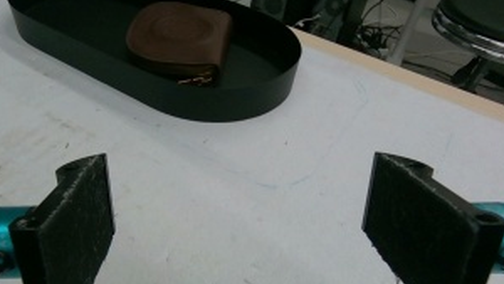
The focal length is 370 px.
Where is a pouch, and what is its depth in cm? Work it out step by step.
Location: (180, 37)
Endpoints: (126, 32), (225, 51)
Size in pixels = √((225 - 126)² + (51 - 32)²) = 101 px
Real size ≈ 8.6 cm
Distance = focal length · real size / size in pixels = 370 · 8.6 / 101 = 31.5 cm
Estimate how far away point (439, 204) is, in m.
0.082
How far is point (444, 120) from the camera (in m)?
0.295
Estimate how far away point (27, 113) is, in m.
0.268
